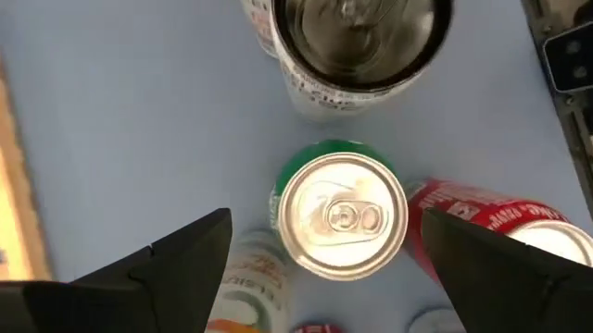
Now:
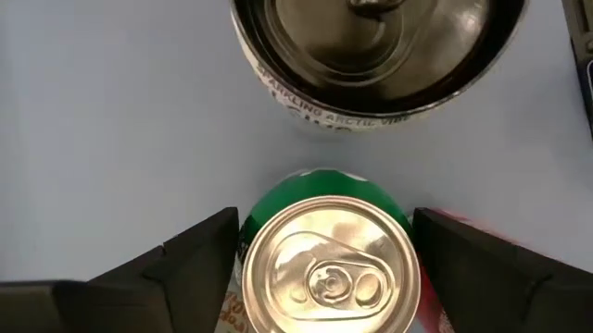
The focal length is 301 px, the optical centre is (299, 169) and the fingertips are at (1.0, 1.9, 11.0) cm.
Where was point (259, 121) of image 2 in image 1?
[271, 116]
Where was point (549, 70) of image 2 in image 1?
[512, 52]
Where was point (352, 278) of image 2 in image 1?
[358, 211]
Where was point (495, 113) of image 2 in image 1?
[468, 89]
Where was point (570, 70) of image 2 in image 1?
[529, 49]
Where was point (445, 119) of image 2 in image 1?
[425, 96]
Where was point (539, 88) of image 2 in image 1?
[506, 66]
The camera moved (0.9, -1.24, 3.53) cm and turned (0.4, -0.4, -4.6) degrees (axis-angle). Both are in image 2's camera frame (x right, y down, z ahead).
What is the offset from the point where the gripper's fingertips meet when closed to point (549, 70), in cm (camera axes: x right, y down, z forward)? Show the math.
In image 1: (512, 52)
Lens distortion: small
Without the rotation = (512, 52) rotated by (-0.4, 0.4, 4.6) degrees = (523, 71)
Parallax in x = 523 - 549 = -26 px
Pixels from centre = 523 - 299 = 224 px
Depth = (focal length × move right - pixels from centre × move ahead) / parallax = (301 × 0.9 - 224 × 3.53) / (-26) = (270.9 - 790.72) / (-26) = -519.82 / (-26) = 20.0 cm
Right of the camera ≈ 16.9 cm
Down from the camera ≈ -6.7 cm
From the fingertips = (right, down, depth) - fingertips = (16.9, -6.7, 20.0) - (1.0, 1.9, 11.0) = (15.9, -8.6, 9.0) cm
Would the fingertips close on that exact spot? no
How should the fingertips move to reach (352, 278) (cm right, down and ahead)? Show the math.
In image 1: (358, 211)
Lens distortion: small
Without the rotation = (358, 211) rotated by (-0.4, 0.4, 4.6) degrees = (357, 218)
Parallax in y = 218 - 278 = -60 px
Pixels from centre = 218 - 169 = 49 px
Depth = (focal length × move down - pixels from centre × move ahead) / parallax = (301 × (-1.24) - 49 × 3.53) / (-60) = (-373.24 - 172.97) / (-60) = -546.21 / (-60) = 9.1 cm
Right of the camera = (x - centre x) × depth / focal length = (352 - 299) × 9.1 / 301 = 1.6 cm
Down from the camera = (y - centre y) × depth / focal length = (278 - 169) × 9.1 / 301 = 3.3 cm
From the fingertips = (right, down, depth) - fingertips = (1.6, 3.3, 9.1) - (1.0, 1.9, 11.0) = (0.6, 1.4, -1.9) cm
Would the fingertips close on that exact spot? yes
